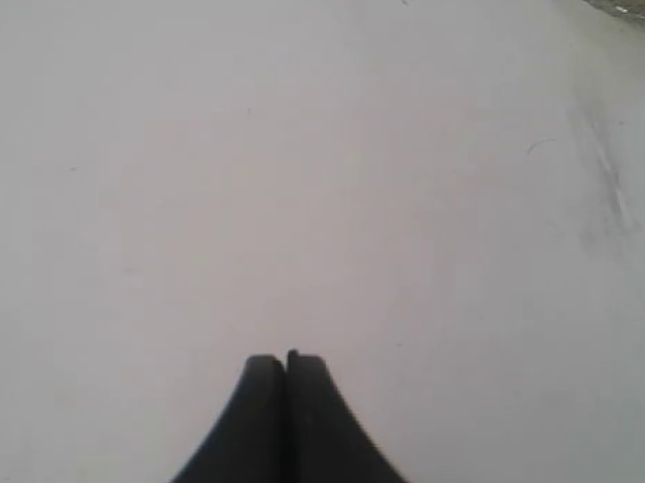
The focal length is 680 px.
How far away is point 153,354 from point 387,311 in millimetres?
87

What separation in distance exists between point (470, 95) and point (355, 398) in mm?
173

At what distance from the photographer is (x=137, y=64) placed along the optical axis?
1.170 ft

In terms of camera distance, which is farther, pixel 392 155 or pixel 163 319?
pixel 392 155

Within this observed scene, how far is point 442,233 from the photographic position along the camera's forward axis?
11.15 inches

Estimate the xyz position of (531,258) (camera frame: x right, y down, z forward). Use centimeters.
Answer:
(8.1, 0.6, 27.6)

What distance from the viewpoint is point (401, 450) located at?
22.5 centimetres

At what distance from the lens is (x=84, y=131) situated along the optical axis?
0.323 meters

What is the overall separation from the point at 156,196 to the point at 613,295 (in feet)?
0.612

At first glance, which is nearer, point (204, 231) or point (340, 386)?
point (340, 386)

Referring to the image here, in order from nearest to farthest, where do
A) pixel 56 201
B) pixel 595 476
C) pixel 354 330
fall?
pixel 595 476 → pixel 354 330 → pixel 56 201

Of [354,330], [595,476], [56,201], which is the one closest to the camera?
[595,476]

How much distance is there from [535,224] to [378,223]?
2.49 inches

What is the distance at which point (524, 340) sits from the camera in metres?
0.252

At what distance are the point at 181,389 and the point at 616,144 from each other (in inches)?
8.61

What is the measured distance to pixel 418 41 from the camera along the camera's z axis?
36.9 centimetres

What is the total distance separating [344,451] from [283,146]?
24.1 centimetres

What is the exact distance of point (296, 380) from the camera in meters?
0.105

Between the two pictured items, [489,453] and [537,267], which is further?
[537,267]

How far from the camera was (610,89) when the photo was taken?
0.343 metres

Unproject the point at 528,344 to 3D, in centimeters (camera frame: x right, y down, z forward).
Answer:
(7.3, 3.6, 25.1)

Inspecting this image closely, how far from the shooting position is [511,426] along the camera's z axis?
231 millimetres

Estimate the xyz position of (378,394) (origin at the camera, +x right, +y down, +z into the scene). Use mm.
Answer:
(19, 52, 237)
